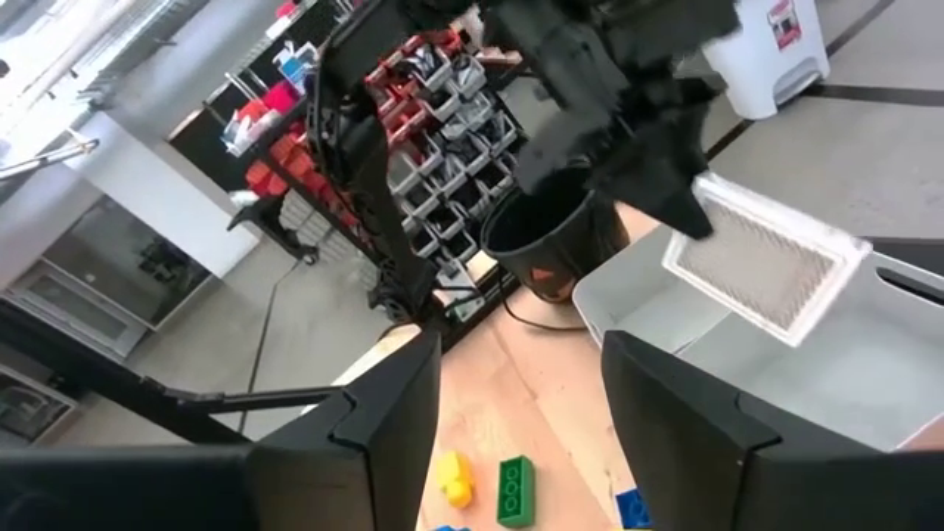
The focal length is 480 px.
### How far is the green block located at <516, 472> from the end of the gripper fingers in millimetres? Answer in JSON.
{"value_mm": 434}

